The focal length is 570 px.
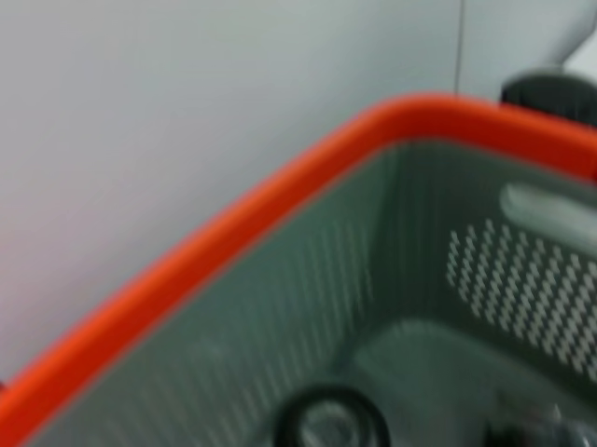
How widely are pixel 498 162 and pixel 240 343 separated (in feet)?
0.58

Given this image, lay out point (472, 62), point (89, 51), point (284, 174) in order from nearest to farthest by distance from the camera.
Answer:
point (89, 51) < point (284, 174) < point (472, 62)

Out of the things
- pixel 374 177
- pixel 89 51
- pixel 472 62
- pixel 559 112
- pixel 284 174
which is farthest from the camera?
pixel 472 62

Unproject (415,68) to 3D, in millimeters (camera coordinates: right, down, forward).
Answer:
(93, -120, 431)

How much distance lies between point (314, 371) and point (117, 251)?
174 mm

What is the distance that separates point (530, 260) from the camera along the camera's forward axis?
1.131 feet

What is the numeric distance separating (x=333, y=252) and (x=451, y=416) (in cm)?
14.1

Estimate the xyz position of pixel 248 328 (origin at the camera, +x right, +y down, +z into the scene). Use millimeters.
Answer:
(-25, 58, 325)

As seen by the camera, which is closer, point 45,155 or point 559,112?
point 45,155

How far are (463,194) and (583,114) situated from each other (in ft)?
0.44

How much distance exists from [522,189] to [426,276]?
0.11 meters

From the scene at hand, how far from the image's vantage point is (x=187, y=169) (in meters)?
0.31

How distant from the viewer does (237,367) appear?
1.095 feet

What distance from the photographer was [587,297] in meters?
0.33

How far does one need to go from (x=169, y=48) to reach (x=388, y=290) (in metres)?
0.23

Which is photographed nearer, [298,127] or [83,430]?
[83,430]

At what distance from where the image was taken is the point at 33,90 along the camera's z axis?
0.23 m

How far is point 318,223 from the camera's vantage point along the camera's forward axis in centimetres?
32.5

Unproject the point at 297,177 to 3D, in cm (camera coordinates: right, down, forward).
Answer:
(0.2, -2.6, 29.3)

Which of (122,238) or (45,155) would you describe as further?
(122,238)

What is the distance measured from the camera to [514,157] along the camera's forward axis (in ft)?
1.01

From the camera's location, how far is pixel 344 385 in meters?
0.41

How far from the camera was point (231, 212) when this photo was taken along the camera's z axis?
0.911 feet
